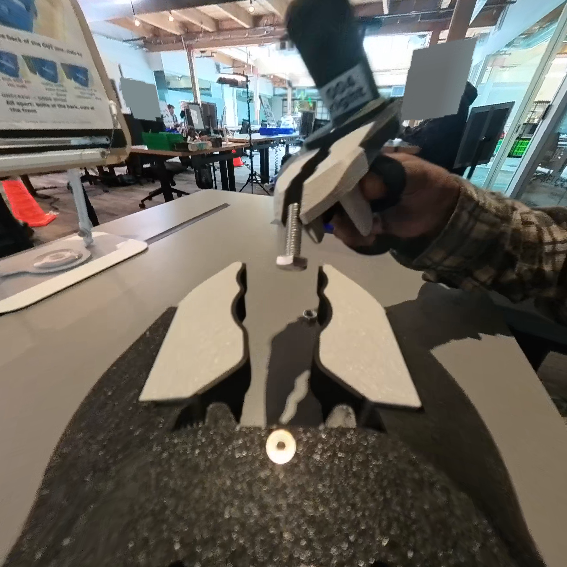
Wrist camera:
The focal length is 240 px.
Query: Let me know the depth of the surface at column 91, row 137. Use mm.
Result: 360 millimetres
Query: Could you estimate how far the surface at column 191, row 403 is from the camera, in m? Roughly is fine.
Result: 0.06 metres
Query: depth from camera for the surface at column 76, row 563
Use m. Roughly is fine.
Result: 0.04 metres
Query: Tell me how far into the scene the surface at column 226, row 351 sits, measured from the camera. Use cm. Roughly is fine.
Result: 7 centimetres
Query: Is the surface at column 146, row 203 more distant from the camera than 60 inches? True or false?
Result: true
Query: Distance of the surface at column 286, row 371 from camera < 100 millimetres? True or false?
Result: false
